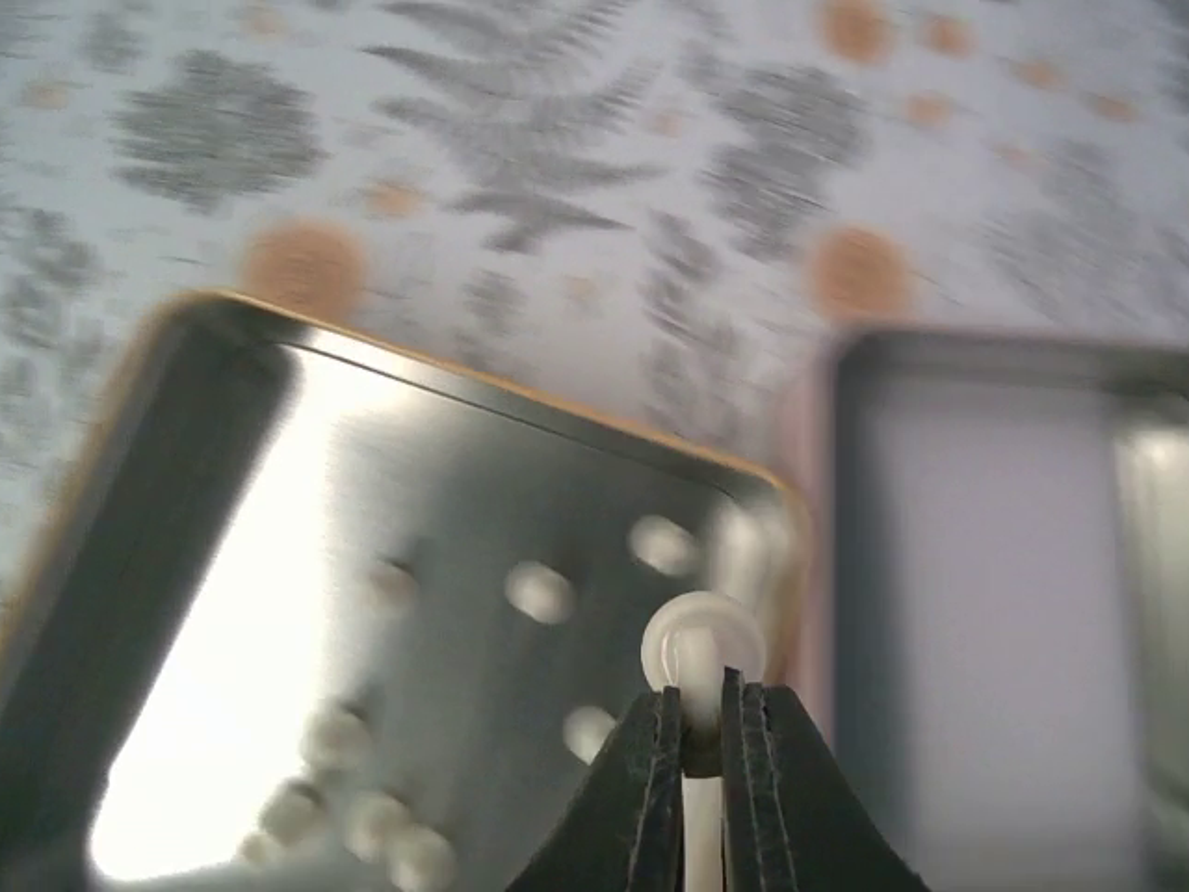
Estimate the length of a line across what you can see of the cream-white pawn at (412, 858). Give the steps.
Real span ≈ 2.0 cm
Edge pixels: (387, 858), (456, 858)
Span in the image = 456 - 387 = 69 px
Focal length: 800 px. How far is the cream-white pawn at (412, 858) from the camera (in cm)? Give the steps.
Depth = focal length * real span / span in the image = 800 * 2.0 / 69 = 23.2 cm
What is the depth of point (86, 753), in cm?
22.8
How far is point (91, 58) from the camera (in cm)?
26.4
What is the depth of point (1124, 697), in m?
0.293
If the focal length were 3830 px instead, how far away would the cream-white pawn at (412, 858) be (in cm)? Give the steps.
Depth = focal length * real span / span in the image = 3830 * 2.0 / 69 = 111.0 cm
